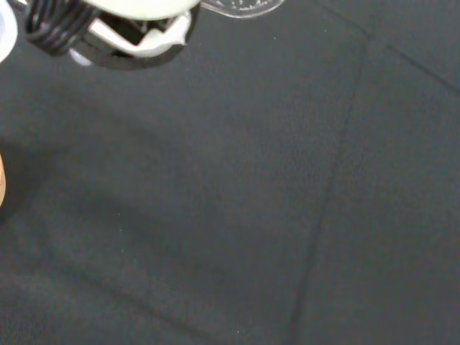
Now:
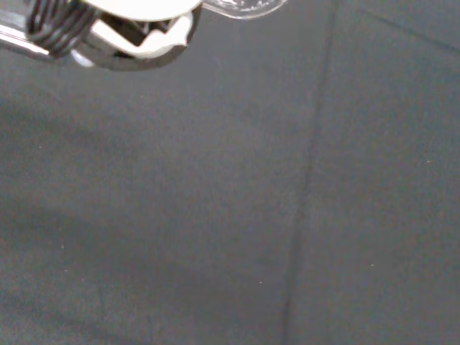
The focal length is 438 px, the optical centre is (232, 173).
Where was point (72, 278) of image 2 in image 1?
[127, 258]
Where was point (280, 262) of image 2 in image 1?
[293, 265]
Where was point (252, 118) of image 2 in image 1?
[282, 135]
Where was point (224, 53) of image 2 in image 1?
[263, 72]
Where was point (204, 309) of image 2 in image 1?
[229, 297]
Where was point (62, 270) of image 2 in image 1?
[118, 250]
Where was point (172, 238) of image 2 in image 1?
[207, 234]
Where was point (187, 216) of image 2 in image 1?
[221, 216]
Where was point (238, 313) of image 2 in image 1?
[256, 303]
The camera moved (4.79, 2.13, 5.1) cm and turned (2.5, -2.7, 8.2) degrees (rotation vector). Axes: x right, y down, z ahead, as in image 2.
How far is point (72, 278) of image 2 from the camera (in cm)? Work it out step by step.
Same point in image 1: (127, 258)
Lens distortion: small
Corrected for the turn = (127, 258) rotated by (-2.5, 2.7, -8.2) degrees = (162, 290)
Parallax in x = 162 - 72 = 90 px
Pixels from centre = 162 - 232 = -70 px
Depth = (focal length · move right - pixels from centre · move ahead) / parallax = (438 · 4.79 - (-70) · 5.1) / 90 = (2098.02 - (-357)) / 90 = 2455.02 / 90 = 27.3 cm
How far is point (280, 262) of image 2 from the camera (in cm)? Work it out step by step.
Same point in image 1: (293, 265)
Lens distortion: small
Corrected for the turn = (293, 265) rotated by (-2.5, 2.7, -8.2) degrees = (329, 275)
Parallax in x = 329 - 280 = 49 px
Pixels from centre = 329 - 232 = 97 px
Depth = (focal length · move right - pixels from centre · move ahead) / parallax = (438 · 4.79 - 97 · 5.1) / 49 = (2098.02 - 494.7) / 49 = 1603.32 / 49 = 32.7 cm
